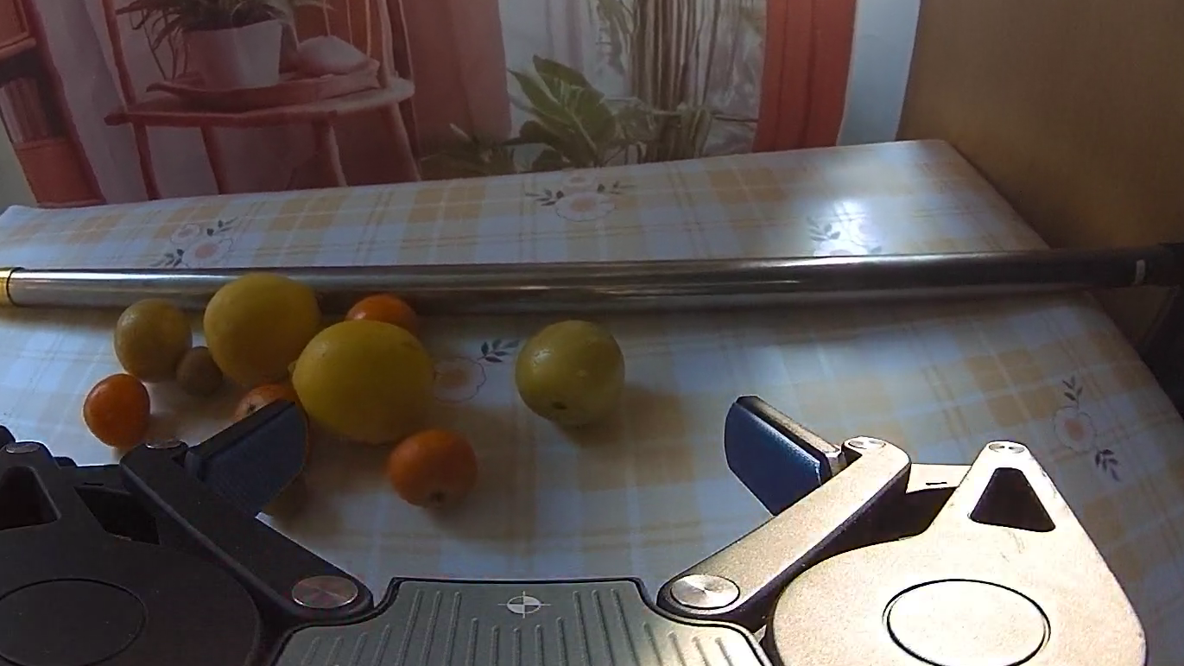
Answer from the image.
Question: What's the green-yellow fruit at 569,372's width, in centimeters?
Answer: Probably around 4.7 cm.

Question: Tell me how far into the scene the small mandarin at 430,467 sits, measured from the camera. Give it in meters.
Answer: 0.243 m or so.

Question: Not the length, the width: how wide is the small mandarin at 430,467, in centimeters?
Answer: Approximately 3.6 cm.

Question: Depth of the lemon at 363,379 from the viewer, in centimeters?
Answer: The camera is 26.0 cm from the lemon at 363,379.

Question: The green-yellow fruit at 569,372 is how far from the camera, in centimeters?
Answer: It's roughly 26.4 cm from the lens.

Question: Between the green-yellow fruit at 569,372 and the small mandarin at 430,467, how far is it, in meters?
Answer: approx 0.069 m

